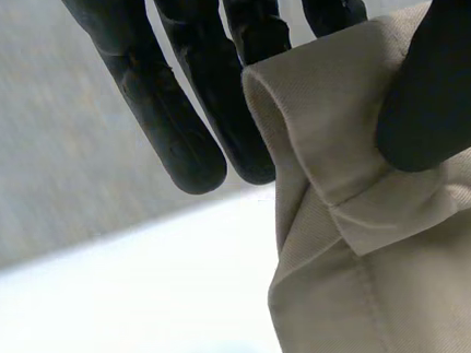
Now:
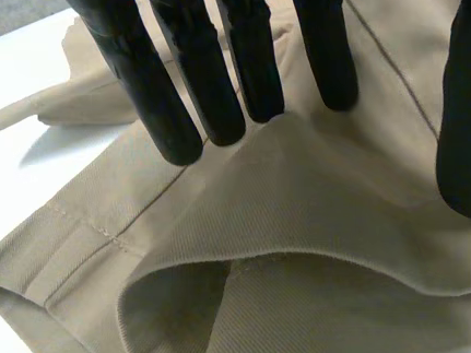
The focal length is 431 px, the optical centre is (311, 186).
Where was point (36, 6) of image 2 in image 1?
[152, 210]
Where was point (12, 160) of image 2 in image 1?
out of view
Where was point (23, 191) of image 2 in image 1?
out of view
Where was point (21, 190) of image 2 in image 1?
out of view
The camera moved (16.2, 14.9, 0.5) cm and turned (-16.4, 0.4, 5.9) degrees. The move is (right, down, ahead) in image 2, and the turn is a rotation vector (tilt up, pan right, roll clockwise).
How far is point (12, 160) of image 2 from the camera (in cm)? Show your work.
Same point in image 1: out of view, so can't triangulate
Estimated depth ≈ 27.0 cm
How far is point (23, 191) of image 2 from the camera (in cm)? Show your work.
Same point in image 1: out of view, so can't triangulate
Estimated depth ≈ 23.8 cm
